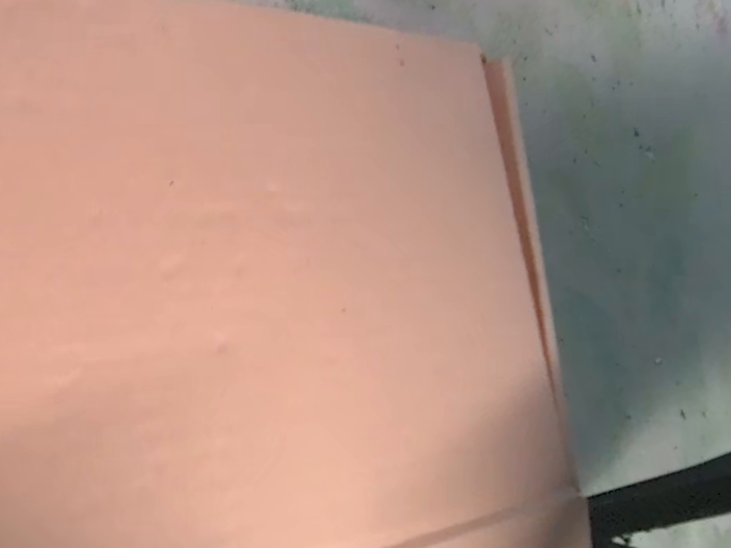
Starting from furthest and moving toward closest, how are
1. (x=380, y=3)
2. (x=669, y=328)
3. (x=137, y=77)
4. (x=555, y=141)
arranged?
(x=669, y=328)
(x=555, y=141)
(x=380, y=3)
(x=137, y=77)

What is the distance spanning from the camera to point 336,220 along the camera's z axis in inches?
5.91

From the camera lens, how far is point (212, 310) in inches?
4.77

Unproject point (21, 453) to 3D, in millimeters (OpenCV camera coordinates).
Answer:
(-47, 24, 89)

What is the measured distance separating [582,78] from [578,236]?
0.061m

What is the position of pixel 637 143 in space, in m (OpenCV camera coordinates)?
(0.098, -0.045, 0.351)

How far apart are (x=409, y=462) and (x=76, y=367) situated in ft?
0.243

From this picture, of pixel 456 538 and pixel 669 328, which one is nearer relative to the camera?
pixel 456 538

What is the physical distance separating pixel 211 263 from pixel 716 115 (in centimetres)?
33.7

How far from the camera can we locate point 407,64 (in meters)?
0.178

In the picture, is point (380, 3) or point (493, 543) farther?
point (380, 3)

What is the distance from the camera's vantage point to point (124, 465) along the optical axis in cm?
10.1

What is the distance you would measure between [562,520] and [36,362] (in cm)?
13.1

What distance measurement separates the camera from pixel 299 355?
0.437 feet

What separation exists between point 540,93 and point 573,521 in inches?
6.51

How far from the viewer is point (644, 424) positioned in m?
0.313

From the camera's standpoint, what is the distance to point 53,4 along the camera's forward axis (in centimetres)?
11.3

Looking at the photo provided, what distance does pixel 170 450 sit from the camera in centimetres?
10.8

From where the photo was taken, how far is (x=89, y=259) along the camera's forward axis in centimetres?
10.7

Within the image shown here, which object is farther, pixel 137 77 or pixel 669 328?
pixel 669 328

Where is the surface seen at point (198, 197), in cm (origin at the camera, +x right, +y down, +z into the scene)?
(-2.9, -1.3, 12.6)

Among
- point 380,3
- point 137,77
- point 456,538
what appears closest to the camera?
point 137,77

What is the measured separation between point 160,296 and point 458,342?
0.247 feet
